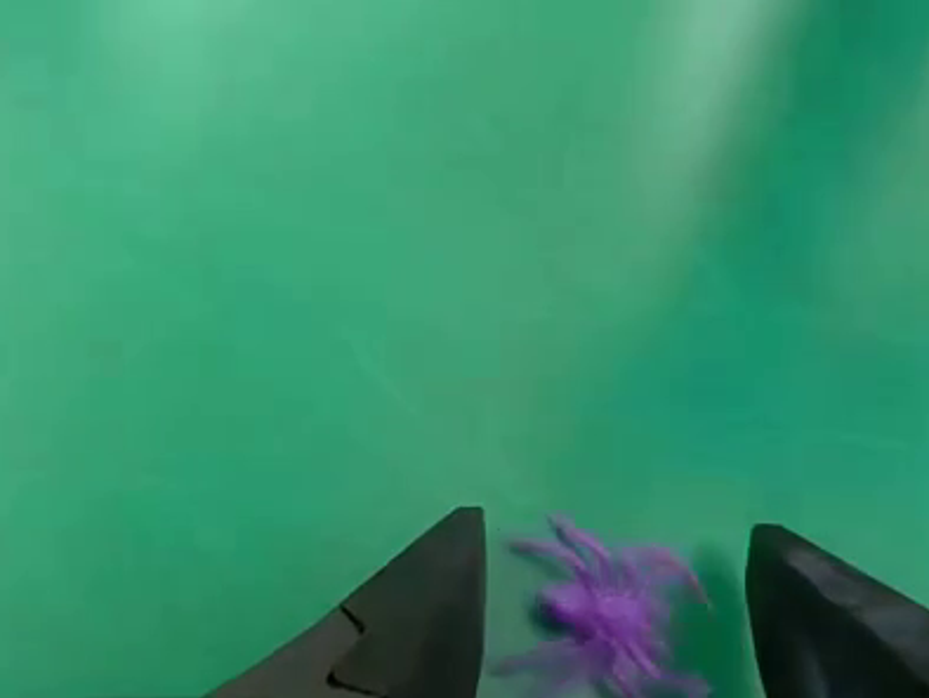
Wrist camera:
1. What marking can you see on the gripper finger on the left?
It has thin, dark, curved lines near the bottom edge of the photo.
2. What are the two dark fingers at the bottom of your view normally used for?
They are used for gripping and picking up objects.
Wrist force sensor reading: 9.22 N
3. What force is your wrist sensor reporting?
9.22 N
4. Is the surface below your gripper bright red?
No, the surface below my gripper is green.
